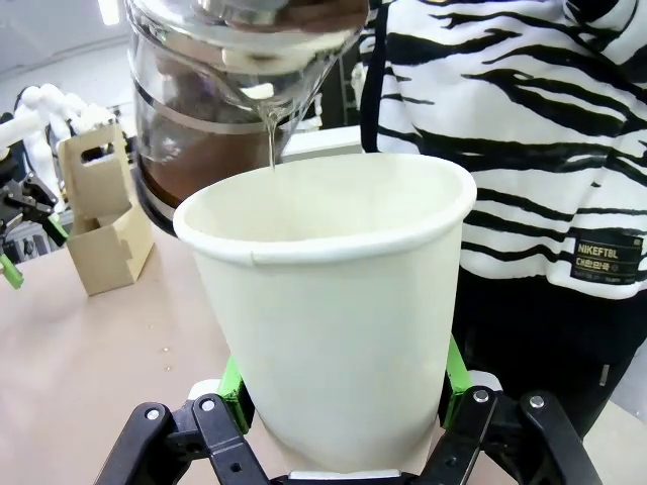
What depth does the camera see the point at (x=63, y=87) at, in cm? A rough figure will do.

approximately 452 centimetres

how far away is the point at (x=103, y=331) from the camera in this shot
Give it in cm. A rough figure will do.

approximately 37 centimetres

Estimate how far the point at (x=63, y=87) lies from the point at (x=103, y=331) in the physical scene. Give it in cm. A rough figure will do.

approximately 642 centimetres

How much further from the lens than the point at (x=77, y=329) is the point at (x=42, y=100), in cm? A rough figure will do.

approximately 109 centimetres

